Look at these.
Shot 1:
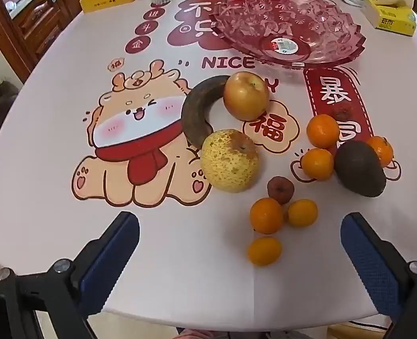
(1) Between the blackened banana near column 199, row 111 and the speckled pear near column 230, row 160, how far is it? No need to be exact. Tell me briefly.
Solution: 10 cm or so.
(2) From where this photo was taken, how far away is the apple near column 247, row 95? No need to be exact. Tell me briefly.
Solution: Maybe 29 cm.
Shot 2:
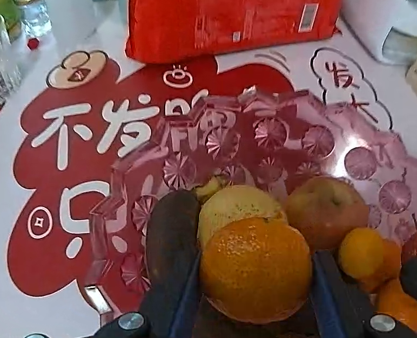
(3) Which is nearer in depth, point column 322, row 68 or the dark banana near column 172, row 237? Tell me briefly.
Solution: I'd say the dark banana near column 172, row 237.
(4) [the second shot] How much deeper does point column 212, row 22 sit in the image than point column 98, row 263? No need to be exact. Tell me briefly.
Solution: 15 cm.
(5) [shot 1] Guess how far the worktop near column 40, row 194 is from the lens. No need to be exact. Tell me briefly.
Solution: I'd say 32 cm.
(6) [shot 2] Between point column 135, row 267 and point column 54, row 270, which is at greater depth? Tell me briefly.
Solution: It's point column 54, row 270.
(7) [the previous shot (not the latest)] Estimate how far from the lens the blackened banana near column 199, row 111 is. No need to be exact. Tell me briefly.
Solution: Depth: 32 cm.
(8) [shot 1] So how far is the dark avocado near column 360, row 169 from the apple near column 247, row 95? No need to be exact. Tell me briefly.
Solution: It comes to 16 cm.
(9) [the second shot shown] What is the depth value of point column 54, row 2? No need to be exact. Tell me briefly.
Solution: Estimated at 34 cm.
